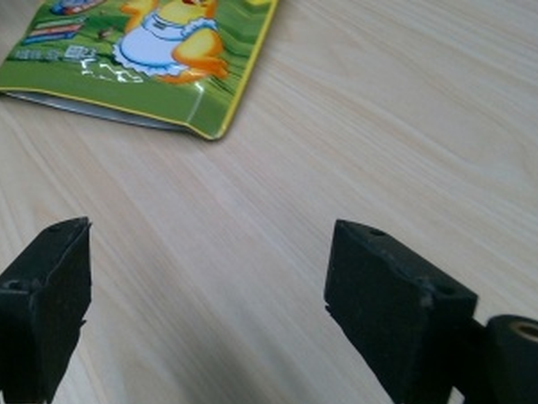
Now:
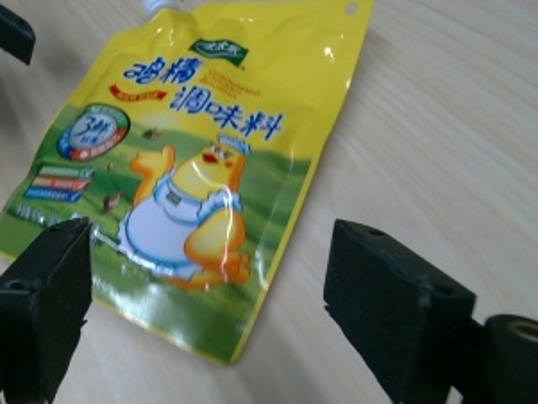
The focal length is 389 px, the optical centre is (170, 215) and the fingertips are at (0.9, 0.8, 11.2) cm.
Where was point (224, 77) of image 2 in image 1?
out of view
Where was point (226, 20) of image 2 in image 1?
out of view
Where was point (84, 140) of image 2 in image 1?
[76, 2]
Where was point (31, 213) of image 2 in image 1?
[29, 53]
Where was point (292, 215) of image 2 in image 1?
[258, 38]
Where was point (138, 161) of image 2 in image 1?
[127, 6]
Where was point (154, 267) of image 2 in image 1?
[147, 69]
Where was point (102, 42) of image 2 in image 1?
out of view
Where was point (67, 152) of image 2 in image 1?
[60, 11]
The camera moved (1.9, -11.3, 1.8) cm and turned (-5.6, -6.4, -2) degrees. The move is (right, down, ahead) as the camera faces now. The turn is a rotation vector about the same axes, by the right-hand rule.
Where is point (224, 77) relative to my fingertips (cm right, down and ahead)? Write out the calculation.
In image 1: out of view, so can't triangulate
Estimated depth ≈ 21.1 cm
Right of the camera = (x − centre x) × depth ÷ focal length = (224 − 170) × 21.1 ÷ 389 = 2.9 cm
Down from the camera = (y − centre y) × depth ÷ focal length = (77 − 215) × 21.1 ÷ 389 = -7.5 cm
Offset = (right, down, depth) − fingertips = (2.9, -7.5, 21.1) − (0.9, 0.8, 11.2) = (2.0, -8.3, 9.9) cm
Would closing now pinch that exact spot? no
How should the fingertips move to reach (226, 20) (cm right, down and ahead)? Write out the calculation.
In image 1: out of view, so can't triangulate
Estimated depth ≈ 24.2 cm
Right of the camera = (x − centre x) × depth ÷ focal length = (226 − 170) × 24.2 ÷ 389 = 3.5 cm
Down from the camera = (y − centre y) × depth ÷ focal length = (20 − 215) × 24.2 ÷ 389 = -12.1 cm
Offset = (right, down, depth) − fingertips = (3.5, -12.1, 24.2) − (0.9, 0.8, 11.2) = (2.6, -12.9, 13.0) cm
Would closing now pinch that exact spot? no
